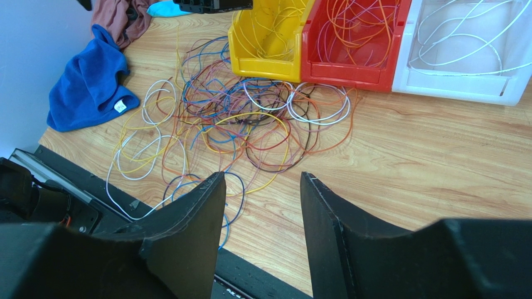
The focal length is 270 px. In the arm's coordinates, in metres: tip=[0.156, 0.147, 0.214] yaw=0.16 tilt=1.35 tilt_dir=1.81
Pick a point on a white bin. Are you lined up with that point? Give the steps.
White bin: pixel (466, 40)
Going straight down, the gripper lands at: (324, 232)
Offset right in the image ≈ 0.210 m
Offset up in the image ≈ 0.227 m
Image right, in the arm's axes = (cos(yaw), sin(yaw)) = (cos(0.16), sin(0.16)) = (0.987, 0.159)
Image up, in the arm's axes = (-sin(yaw), cos(yaw)) = (-0.159, 0.987)
Move = offset right × image right + offset up × image up = 0.210 × (0.987, 0.159) + 0.227 × (-0.159, 0.987) = (0.171, 0.257) m
New position = tip + move = (0.156, 0.147) + (0.171, 0.257) = (0.327, 0.404) m
Length of the move = √(0.171² + 0.257²) = 0.309 m
Lined up (within 0.02 m)? 0.309 ≥ 0.02, so no
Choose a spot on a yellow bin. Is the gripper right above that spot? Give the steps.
Yellow bin: pixel (267, 27)
Going straight down, the gripper lands at: (324, 232)
Offset right in the image ≈ -0.056 m
Offset up in the image ≈ 0.337 m
Image right, in the arm's axes = (cos(yaw), sin(yaw)) = (cos(0.16), sin(0.16)) = (0.987, 0.159)
Image up, in the arm's axes = (-sin(yaw), cos(yaw)) = (-0.159, 0.987)
Move = offset right × image right + offset up × image up = -0.056 × (0.987, 0.159) + 0.337 × (-0.159, 0.987) = (-0.109, 0.324) m
New position = tip + move = (0.156, 0.147) + (-0.109, 0.324) = (0.047, 0.471) m
Length of the move = √((-0.109)² + 0.324²) = 0.342 m
Lined up (within 0.02 m)? 0.342 ≥ 0.02, so no
